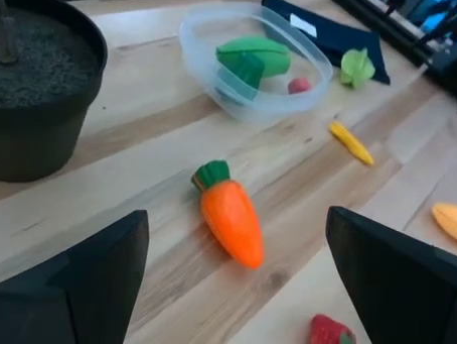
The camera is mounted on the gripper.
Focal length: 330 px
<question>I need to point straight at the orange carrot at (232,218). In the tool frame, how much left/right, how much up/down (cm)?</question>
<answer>right by 0.9; down by 6.9</answer>
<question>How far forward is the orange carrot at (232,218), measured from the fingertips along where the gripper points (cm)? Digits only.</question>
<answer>12.7</answer>
